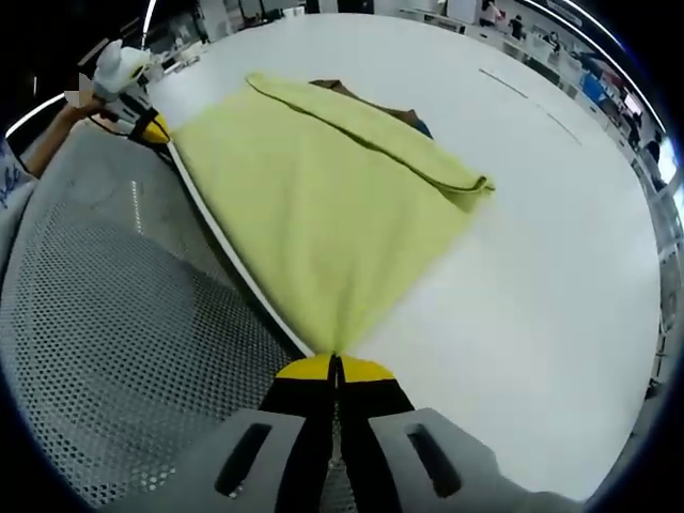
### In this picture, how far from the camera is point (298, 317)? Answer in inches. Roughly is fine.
5 in

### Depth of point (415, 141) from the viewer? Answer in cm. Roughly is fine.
17 cm

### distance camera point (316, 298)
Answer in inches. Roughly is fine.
5 in

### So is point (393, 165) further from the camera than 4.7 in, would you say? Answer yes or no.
yes

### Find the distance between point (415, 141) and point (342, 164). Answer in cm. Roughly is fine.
7 cm

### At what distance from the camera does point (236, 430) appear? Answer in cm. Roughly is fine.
5 cm

